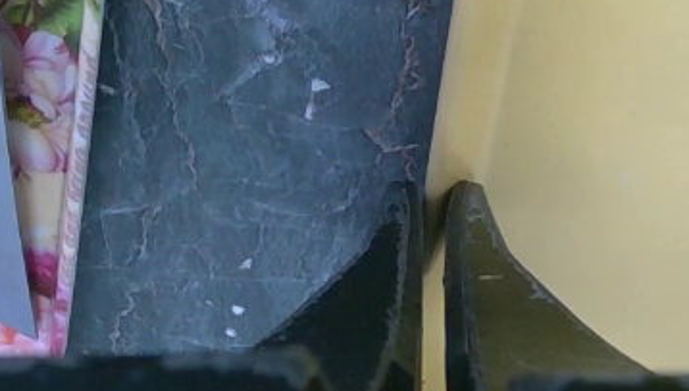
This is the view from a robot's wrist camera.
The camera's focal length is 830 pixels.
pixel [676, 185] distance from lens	139 millimeters
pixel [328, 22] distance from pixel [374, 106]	18 millimeters
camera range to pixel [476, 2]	129 millimeters
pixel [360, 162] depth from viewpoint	157 millimeters
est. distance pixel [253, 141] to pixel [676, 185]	78 millimeters
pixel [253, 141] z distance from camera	162 millimeters
